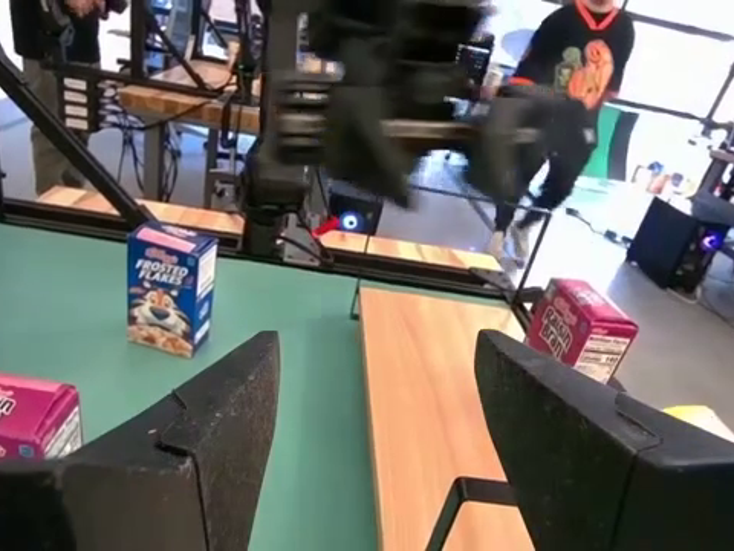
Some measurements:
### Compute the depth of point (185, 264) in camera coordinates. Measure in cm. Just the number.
45.2

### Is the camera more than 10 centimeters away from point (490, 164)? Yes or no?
Yes

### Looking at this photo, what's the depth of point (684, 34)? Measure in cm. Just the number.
340.6

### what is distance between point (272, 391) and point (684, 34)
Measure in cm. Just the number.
428.5

